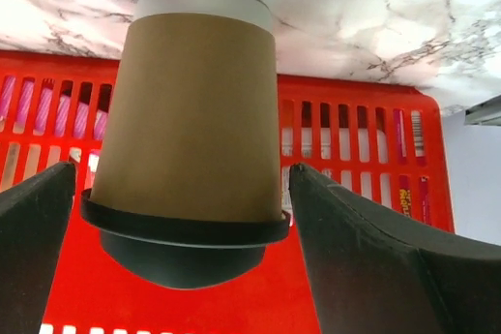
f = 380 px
**In which direction and by how much should the end effector translate sideways to align with the black lid at column 174, row 253?**
0.2 cm left, more or less.

